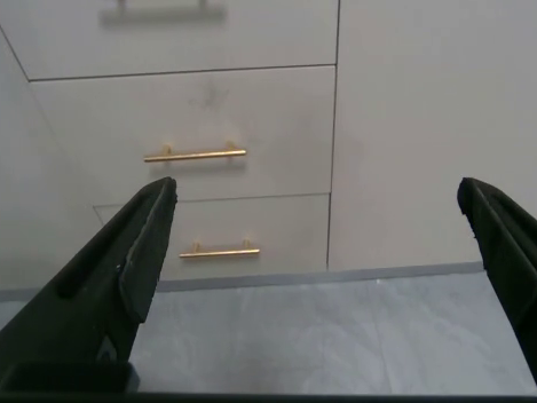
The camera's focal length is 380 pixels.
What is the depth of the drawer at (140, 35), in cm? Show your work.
Real span ≈ 40.7 cm
Opposite edges: (6, 35), (336, 35)
Span in the image = 336 − 6 = 330 px
Depth = focal length × real span ÷ span in the image = 380 × 40.7 ÷ 330 = 46.9 cm
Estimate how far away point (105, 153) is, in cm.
58.0
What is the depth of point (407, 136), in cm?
58.4
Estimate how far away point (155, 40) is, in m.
0.468
